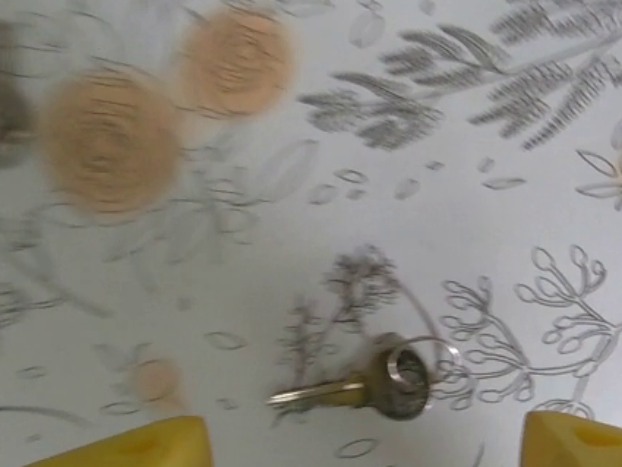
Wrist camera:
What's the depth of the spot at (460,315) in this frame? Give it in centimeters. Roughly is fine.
It's about 14cm away.

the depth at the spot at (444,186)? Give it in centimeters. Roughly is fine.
It's about 14cm away.

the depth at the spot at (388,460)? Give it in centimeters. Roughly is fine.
It's roughly 15cm from the lens.

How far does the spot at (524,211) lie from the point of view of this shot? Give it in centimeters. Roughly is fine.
I'd estimate 14cm.

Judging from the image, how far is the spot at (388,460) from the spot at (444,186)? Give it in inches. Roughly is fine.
Close to 3in.

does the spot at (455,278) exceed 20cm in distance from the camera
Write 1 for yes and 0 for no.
0

